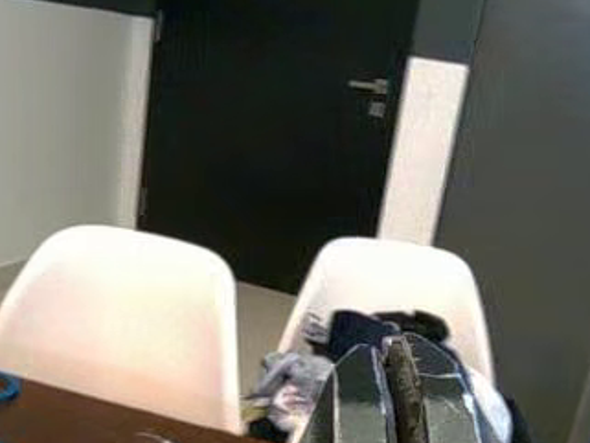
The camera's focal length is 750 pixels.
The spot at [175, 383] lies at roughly 31.8 inches from the camera.
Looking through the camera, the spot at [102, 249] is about 34.0 inches away.
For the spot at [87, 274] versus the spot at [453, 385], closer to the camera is the spot at [453, 385].
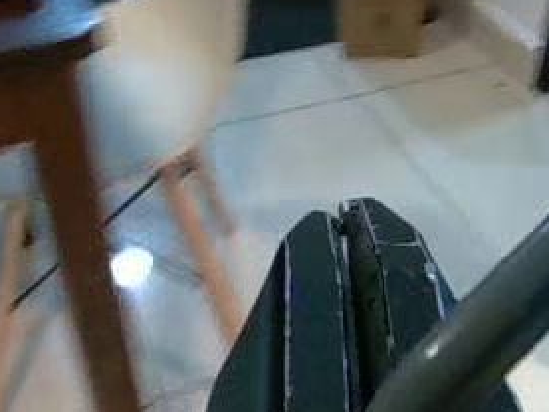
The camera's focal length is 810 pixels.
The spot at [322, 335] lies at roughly 3.1 inches from the camera.
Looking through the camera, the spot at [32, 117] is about 18.9 inches away.
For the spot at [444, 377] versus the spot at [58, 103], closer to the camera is the spot at [444, 377].
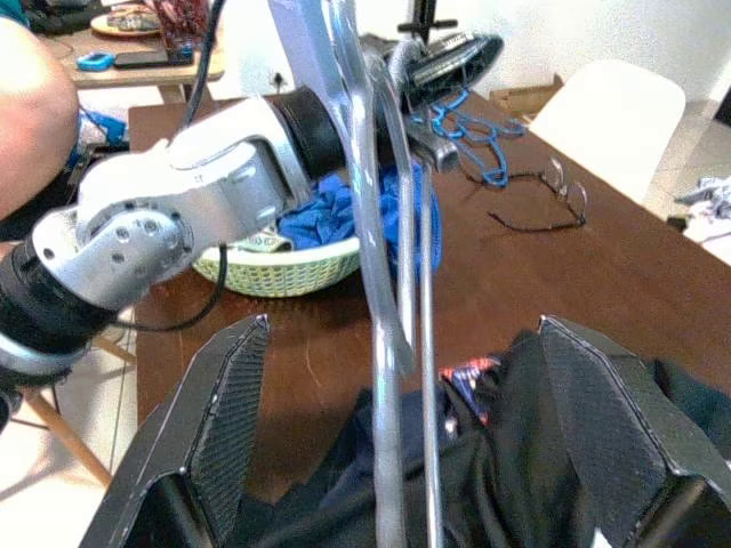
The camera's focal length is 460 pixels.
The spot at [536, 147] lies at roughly 29.5 inches from the camera.
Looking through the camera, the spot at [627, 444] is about 2.9 inches away.
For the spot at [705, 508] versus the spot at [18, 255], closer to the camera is the spot at [705, 508].
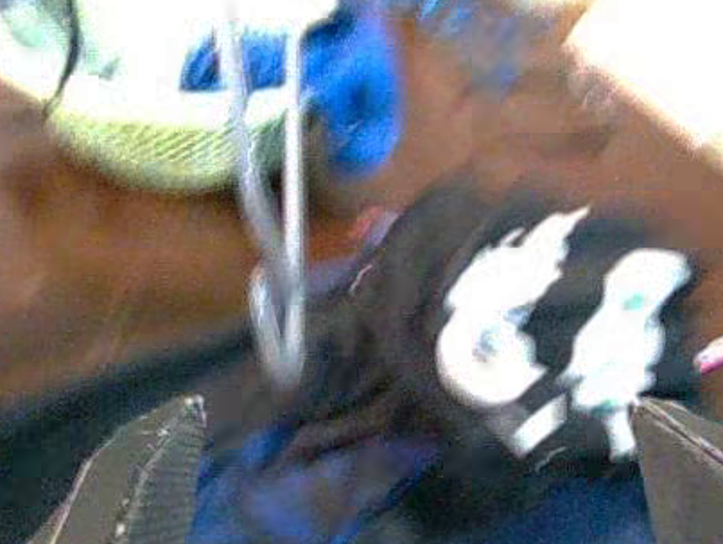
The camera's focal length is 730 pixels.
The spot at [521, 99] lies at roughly 28.1 inches from the camera.
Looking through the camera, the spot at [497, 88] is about 28.4 inches away.
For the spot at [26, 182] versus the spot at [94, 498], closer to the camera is the spot at [94, 498].
